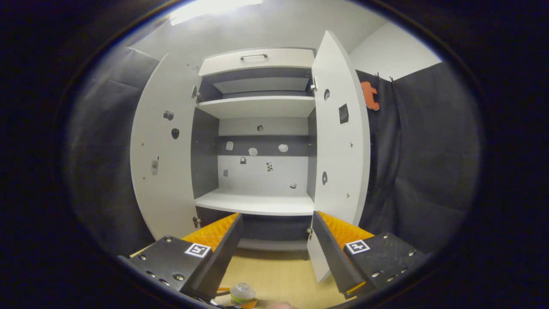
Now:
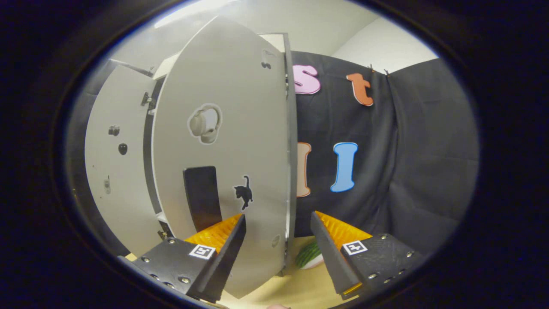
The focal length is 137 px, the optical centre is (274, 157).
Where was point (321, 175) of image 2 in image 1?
hidden
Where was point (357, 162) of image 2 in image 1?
hidden
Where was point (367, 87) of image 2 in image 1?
[374, 94]
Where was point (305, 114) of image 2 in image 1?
hidden
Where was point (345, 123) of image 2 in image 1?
hidden
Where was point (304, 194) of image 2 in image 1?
hidden
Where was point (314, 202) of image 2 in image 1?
hidden
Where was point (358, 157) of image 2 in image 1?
hidden
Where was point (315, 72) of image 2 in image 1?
hidden
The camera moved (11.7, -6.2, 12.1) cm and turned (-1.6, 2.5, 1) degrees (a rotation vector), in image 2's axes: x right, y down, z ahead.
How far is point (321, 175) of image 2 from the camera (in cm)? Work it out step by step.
In image 1: hidden, so can't triangulate
Depth by eye ≈ 73.2 cm
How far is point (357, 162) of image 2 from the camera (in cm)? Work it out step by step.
In image 1: hidden, so can't triangulate
Depth by eye ≈ 72.7 cm
